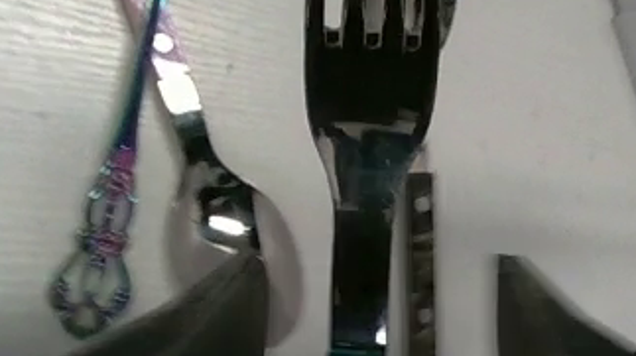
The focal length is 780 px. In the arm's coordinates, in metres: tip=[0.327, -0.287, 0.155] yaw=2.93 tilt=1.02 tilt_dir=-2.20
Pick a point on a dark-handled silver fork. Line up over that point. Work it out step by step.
Dark-handled silver fork: at (371, 77)
Spot straight below the gripper: (378, 269)
Offset right in the image ≈ -0.003 m
Offset up in the image ≈ 0.036 m
Image right, in the arm's axes = (cos(yaw), sin(yaw)) = (cos(2.93), sin(2.93)) = (-0.978, 0.210)
Image up, in the arm's axes = (-sin(yaw), cos(yaw)) = (-0.210, -0.978)
Move = offset right × image right + offset up × image up = -0.003 × (-0.978, 0.210) + 0.036 × (-0.210, -0.978) = (-0.005, -0.036) m
Goal = tip + move = (0.327, -0.287) + (-0.005, -0.036) = (0.322, -0.323) m
Distance to move = √((-0.005)² + (-0.036)²) = 0.036 m
Lined up already (within 0.02 m)? 0.036 ≥ 0.02, so no
